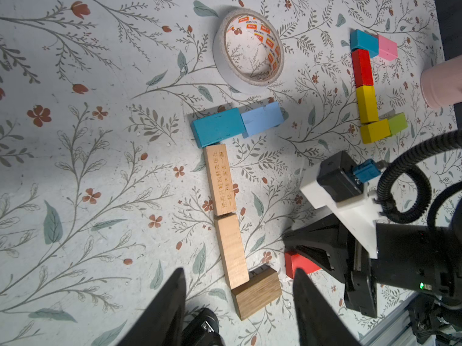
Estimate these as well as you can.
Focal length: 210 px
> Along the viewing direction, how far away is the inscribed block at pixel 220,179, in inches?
From where the picture was taken, the inscribed block at pixel 220,179 is about 9.2 in away.
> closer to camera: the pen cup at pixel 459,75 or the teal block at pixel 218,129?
Looking at the pen cup at pixel 459,75 and the teal block at pixel 218,129, what sits nearer the lens is the teal block.
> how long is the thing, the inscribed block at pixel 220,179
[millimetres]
Along its longest axis, the inscribed block at pixel 220,179 measures 74 mm.
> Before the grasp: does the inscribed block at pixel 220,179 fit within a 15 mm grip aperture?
No
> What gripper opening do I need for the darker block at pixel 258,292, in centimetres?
To fit around the darker block at pixel 258,292, the fingers should spread 3.5 cm.
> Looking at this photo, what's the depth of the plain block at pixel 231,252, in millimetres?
The z-distance from the camera to the plain block at pixel 231,252 is 232 mm.
